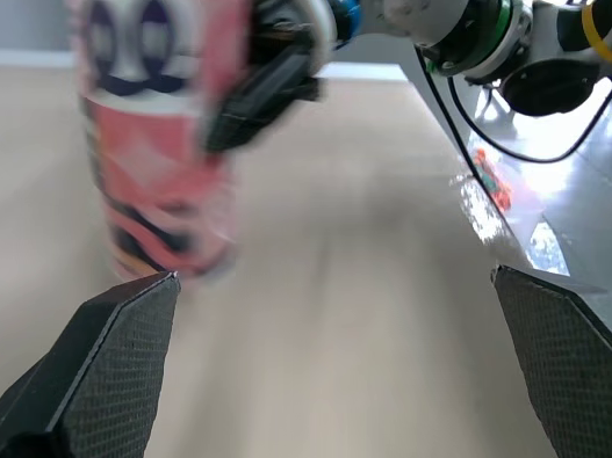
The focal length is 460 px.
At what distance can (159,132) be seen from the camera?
0.195m

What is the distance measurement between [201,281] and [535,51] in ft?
0.967

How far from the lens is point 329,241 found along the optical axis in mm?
318

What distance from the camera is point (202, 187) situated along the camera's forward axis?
0.217m

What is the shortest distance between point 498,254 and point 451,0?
17.5 centimetres

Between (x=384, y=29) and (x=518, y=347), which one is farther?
(x=384, y=29)

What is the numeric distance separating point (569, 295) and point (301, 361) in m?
0.168

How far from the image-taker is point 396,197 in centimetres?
37.3

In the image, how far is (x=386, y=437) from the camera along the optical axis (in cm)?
19.1

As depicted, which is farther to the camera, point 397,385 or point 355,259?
point 355,259

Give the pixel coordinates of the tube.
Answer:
(153, 120)

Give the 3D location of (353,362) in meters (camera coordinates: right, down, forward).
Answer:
(0.024, 0.067, 0.227)

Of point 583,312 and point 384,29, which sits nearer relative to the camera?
point 583,312

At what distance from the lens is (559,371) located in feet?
0.246

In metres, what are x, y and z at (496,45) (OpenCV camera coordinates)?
(0.139, -0.134, 0.332)

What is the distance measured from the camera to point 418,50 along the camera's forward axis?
363mm

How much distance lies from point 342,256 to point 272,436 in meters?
0.137

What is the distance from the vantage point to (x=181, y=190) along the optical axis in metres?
0.212
